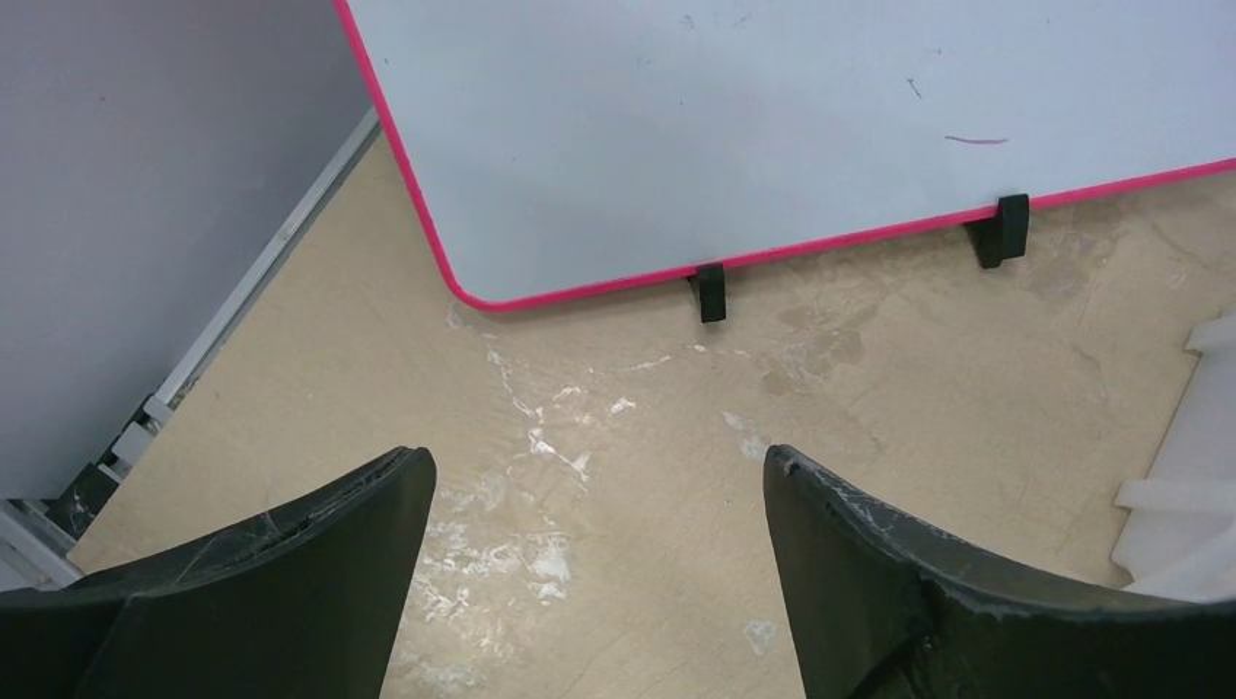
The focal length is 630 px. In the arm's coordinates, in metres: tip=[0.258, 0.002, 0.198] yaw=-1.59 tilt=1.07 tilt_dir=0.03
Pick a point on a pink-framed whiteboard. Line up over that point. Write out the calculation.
Pink-framed whiteboard: at (758, 133)
Where the gripper would land: (640, 485)
Gap right in the image ≈ 0.058 m
Gap up in the image ≈ 0.155 m
Image right, in the arm's axes = (cos(yaw), sin(yaw)) = (cos(-1.59), sin(-1.59)) = (-0.019, -1.000)
Image up, in the arm's axes = (-sin(yaw), cos(yaw)) = (1.000, -0.019)
Move = gap right × image right + gap up × image up = 0.058 × (-0.019, -1.000) + 0.155 × (1.000, -0.019) = (0.154, -0.061) m
Goal = tip + move = (0.258, 0.002) + (0.154, -0.061) = (0.412, -0.059) m
Length of the move = √(0.154² + (-0.061)²) = 0.166 m
Lined up already (within 0.02 m)? 0.166 ≥ 0.02, so no
